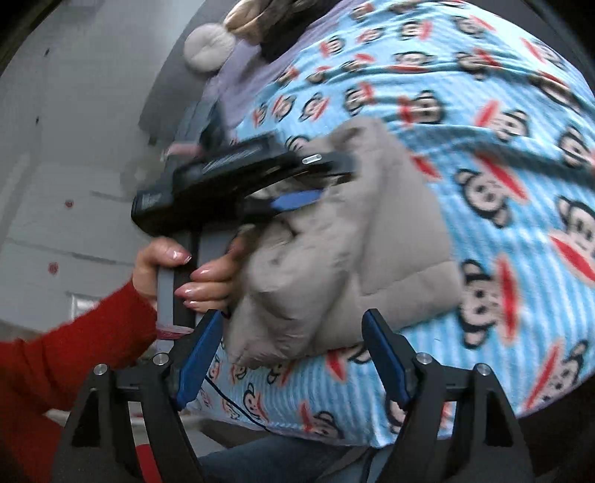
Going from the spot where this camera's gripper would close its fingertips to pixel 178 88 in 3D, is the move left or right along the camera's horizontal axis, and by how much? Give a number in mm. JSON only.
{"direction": "left", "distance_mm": 847}

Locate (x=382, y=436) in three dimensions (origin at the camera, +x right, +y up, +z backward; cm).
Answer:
(9.1, -18.3, -16.2)

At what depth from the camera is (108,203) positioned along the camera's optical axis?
5.902 feet

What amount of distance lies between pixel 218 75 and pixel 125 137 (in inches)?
49.18

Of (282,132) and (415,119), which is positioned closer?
(415,119)

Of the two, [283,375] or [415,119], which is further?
[283,375]

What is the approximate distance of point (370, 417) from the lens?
18.0 cm

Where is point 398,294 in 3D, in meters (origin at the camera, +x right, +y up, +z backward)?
(0.091, -0.035, -0.179)

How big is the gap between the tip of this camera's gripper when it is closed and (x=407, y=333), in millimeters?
128

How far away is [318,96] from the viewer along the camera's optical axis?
36.6 centimetres

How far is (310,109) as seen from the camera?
376 mm

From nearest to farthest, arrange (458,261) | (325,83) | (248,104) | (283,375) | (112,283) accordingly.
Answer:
(458,261) < (283,375) < (325,83) < (248,104) < (112,283)

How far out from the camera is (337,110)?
12.81 inches

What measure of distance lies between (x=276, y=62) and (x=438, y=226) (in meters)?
0.694

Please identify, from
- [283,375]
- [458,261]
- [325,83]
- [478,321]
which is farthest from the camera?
[325,83]

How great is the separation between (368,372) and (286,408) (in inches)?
5.44

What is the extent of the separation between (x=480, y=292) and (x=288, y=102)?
49.3 cm

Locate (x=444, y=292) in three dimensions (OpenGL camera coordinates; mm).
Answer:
(126, -32, -158)

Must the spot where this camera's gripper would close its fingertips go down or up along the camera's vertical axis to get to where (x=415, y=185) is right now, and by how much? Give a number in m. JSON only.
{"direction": "up", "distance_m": 0.102}

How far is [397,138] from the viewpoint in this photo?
0.765ft

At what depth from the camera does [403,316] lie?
178 mm

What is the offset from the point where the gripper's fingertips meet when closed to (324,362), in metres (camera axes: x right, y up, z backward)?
(0.034, -0.081, -0.100)

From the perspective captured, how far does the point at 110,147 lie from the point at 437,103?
8.631ft

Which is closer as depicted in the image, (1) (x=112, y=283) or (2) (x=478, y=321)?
(2) (x=478, y=321)

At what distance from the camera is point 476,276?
15.3 cm

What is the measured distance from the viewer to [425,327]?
0.177m

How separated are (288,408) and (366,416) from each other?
4.47 inches
